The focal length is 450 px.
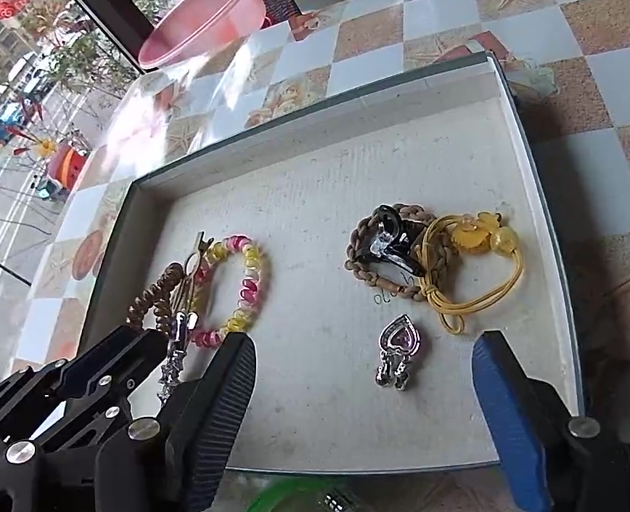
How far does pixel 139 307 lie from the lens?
0.255 metres

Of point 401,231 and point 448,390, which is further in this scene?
point 401,231

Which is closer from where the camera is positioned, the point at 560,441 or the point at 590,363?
the point at 560,441

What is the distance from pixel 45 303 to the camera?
0.384 meters

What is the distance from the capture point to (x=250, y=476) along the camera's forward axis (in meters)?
0.207

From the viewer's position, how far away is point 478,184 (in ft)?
0.722

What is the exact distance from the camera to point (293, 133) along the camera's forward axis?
0.944 feet

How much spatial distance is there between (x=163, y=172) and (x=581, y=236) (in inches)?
11.46

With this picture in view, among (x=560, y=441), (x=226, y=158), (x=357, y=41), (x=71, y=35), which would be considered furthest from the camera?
(x=71, y=35)

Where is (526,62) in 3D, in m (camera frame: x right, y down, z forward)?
(0.135, -0.125, 0.246)

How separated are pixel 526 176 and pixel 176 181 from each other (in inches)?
10.12

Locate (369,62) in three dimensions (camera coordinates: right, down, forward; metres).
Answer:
(0.040, -0.152, 0.325)

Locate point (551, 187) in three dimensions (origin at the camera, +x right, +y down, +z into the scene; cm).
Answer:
(11.8, -3.3, 20.0)

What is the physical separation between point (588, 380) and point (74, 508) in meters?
0.178

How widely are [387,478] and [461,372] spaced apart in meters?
0.057

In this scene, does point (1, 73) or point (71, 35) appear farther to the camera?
point (71, 35)

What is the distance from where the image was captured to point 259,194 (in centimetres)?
30.3

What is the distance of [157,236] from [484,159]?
0.252m

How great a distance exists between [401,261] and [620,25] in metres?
0.225

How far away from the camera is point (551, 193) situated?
7.80 inches

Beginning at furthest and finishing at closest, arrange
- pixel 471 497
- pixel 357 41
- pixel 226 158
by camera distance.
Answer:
pixel 357 41 → pixel 226 158 → pixel 471 497

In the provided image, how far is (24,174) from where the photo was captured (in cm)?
94.6

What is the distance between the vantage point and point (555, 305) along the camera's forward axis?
168 mm
